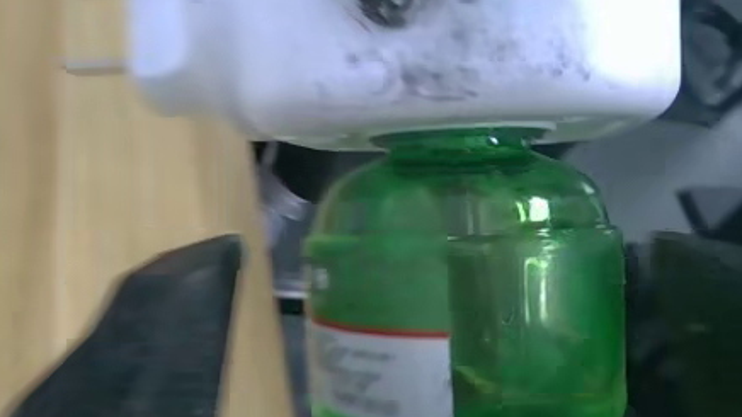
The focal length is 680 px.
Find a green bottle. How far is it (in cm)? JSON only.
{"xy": [467, 254], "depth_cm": 7.6}
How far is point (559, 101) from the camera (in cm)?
7.4
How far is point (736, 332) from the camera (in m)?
0.075
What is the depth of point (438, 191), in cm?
7.4
